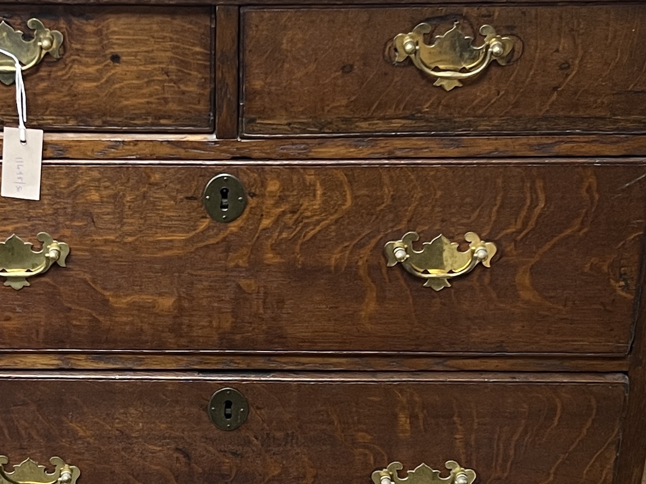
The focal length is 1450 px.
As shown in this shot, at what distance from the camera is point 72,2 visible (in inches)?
55.9

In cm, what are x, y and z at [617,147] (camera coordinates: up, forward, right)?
(10, 153, 30)

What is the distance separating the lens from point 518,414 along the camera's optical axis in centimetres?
167

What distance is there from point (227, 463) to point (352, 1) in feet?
1.86

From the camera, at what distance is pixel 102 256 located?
5.07 ft

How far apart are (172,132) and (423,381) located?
0.41 metres

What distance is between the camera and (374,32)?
146 centimetres

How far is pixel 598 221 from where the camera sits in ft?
5.14

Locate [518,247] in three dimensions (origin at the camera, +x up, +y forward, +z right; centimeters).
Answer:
(-1, 157, 21)

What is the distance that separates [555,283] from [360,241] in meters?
0.22

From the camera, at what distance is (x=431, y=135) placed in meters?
1.52

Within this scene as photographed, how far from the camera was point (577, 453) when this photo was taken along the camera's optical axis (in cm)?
169

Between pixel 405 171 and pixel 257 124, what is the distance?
0.53ft

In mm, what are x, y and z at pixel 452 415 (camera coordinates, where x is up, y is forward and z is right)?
(-199, 1667, 147)

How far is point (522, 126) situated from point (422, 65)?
0.42 feet

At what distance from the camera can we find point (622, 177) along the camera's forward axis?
154cm

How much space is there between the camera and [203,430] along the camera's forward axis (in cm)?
166

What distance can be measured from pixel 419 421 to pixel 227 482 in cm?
24
